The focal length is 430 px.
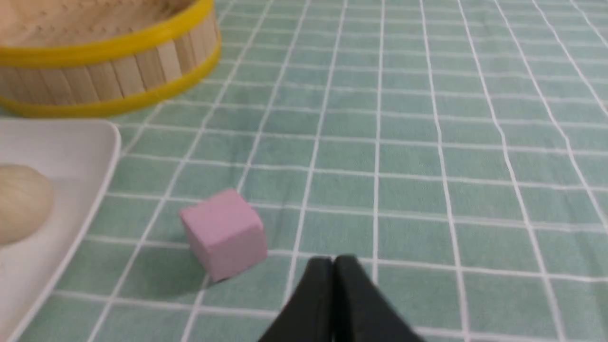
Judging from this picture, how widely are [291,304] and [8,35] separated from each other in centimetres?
47.5

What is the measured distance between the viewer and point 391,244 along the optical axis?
0.267m

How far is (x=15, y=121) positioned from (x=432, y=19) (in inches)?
17.49

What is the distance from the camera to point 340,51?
46.4 cm

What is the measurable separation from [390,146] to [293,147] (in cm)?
7.7

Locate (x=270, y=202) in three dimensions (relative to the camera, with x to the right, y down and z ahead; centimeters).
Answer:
(-2.9, 1.6, 29.5)

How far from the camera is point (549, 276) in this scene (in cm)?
24.8

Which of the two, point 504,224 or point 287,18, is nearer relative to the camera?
point 504,224

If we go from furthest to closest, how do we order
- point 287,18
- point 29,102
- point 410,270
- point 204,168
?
point 287,18
point 29,102
point 204,168
point 410,270

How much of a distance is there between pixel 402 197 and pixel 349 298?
21.3 cm

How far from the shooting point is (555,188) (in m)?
0.302

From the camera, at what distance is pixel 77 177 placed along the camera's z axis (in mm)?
304

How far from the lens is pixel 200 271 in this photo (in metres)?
0.252

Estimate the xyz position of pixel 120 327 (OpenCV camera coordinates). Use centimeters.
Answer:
(-10.1, 7.8, 22.7)

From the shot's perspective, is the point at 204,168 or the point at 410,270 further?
the point at 204,168

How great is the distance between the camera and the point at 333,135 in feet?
1.154

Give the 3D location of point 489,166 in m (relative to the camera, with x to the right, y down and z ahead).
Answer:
(0.130, -0.009, 0.319)

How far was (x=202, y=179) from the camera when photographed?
31.3 centimetres

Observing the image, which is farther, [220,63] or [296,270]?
[220,63]

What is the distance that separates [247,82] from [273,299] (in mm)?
244

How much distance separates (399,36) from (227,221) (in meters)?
0.346

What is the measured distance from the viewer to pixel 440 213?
28.5 centimetres

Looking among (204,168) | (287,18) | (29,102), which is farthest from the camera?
(287,18)
